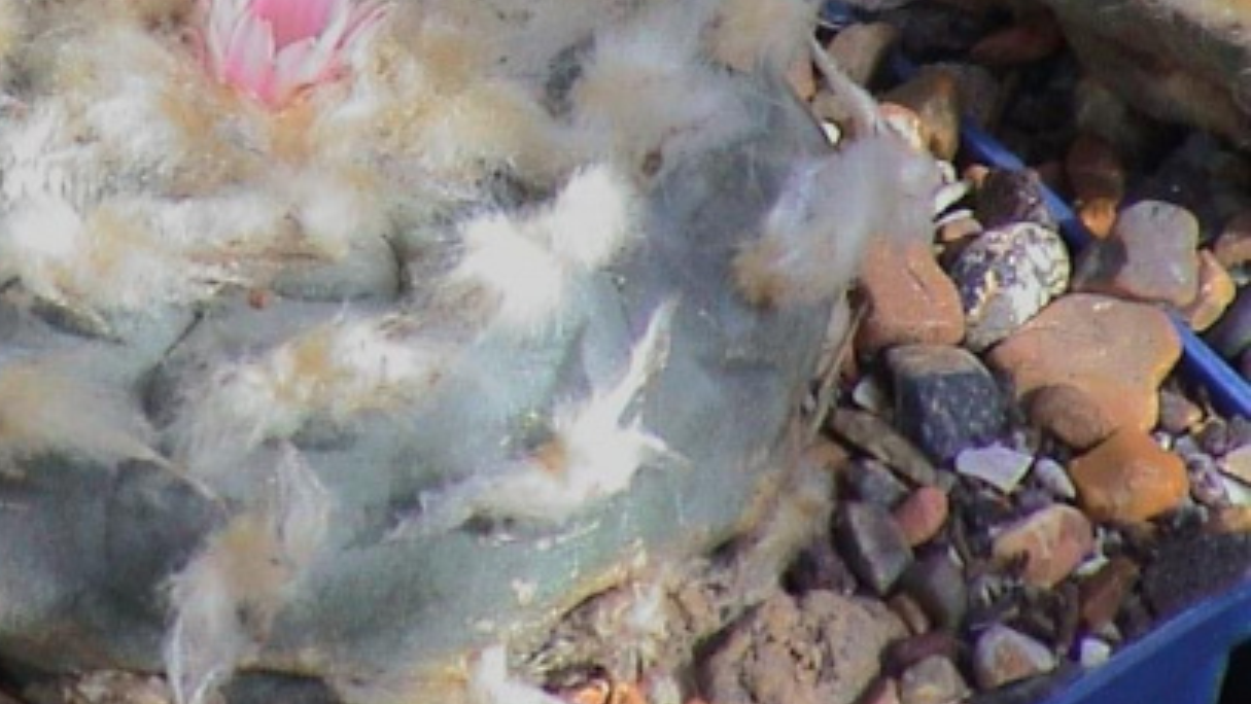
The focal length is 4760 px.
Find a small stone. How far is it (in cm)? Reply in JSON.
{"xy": [1088, 347], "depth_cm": 38.7}
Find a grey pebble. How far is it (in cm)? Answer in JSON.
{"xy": [1008, 279], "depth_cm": 39.2}
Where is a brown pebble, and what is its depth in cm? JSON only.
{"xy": [1128, 480], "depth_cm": 37.5}
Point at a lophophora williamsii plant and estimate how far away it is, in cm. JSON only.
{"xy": [257, 199], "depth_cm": 32.9}
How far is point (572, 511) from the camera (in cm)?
33.3
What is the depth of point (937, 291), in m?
0.39
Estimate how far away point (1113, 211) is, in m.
0.41
